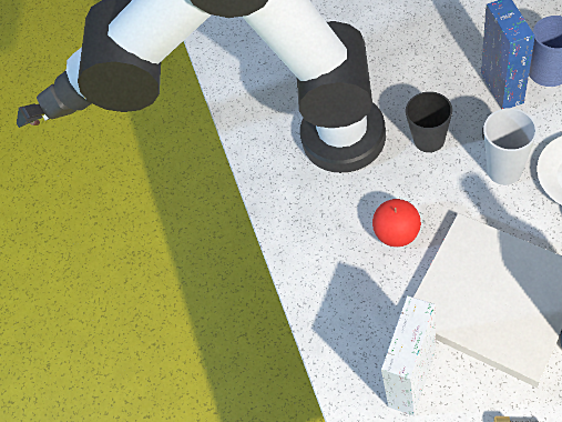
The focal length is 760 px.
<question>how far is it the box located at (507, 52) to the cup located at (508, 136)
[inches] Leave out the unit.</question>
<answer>5.0</answer>
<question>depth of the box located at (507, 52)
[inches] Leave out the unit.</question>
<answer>44.2</answer>
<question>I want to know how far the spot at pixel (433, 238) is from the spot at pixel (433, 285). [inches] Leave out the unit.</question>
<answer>3.7</answer>
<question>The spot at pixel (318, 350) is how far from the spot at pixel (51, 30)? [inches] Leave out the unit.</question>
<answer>67.5</answer>
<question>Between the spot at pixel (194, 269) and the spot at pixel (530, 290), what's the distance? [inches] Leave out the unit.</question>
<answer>40.7</answer>
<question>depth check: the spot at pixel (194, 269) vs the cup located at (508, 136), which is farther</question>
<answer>spot at pixel (194, 269)</answer>
